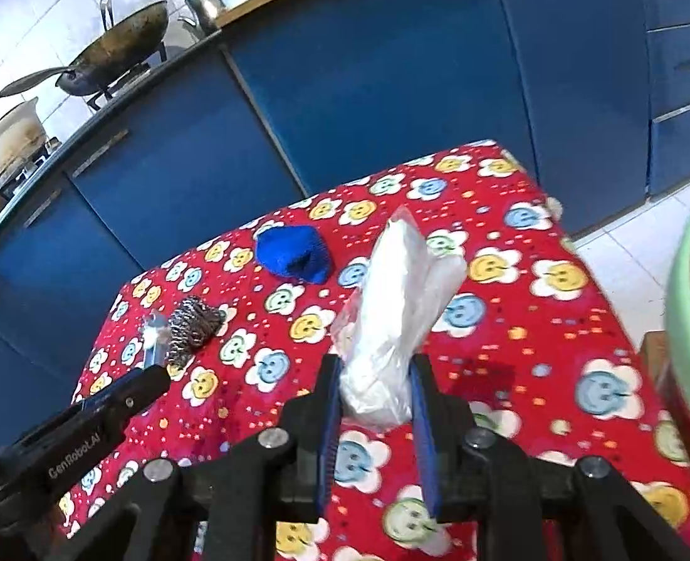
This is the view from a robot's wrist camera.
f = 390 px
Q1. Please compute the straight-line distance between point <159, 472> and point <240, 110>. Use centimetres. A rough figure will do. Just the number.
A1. 61

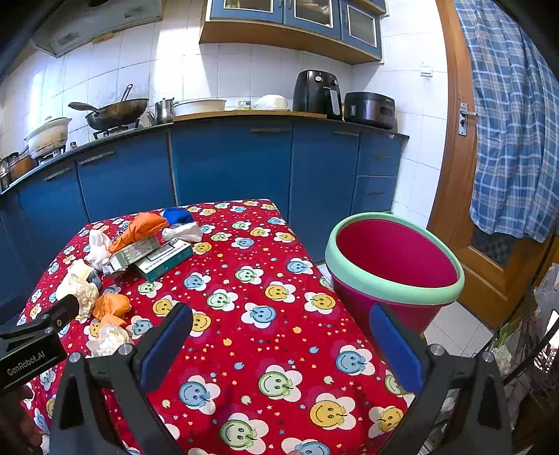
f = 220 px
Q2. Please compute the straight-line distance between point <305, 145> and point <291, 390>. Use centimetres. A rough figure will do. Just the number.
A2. 86

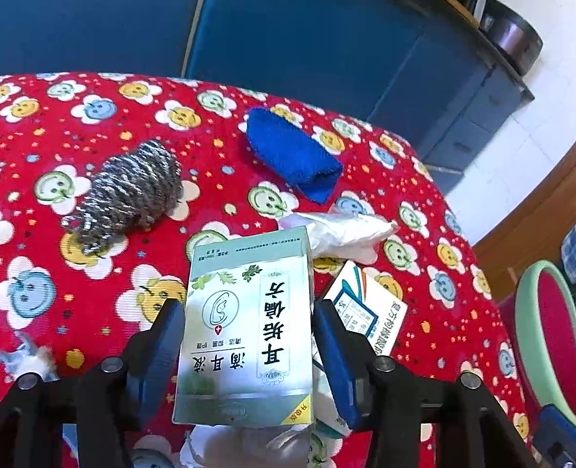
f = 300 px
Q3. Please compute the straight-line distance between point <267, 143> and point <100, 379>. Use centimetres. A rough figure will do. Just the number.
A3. 18

